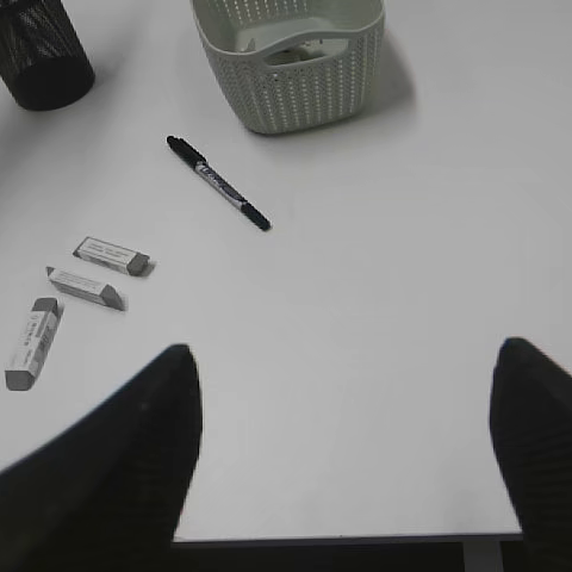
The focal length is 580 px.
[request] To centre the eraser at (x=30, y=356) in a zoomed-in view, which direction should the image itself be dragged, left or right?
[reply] Right
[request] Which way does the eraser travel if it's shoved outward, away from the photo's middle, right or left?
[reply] Left
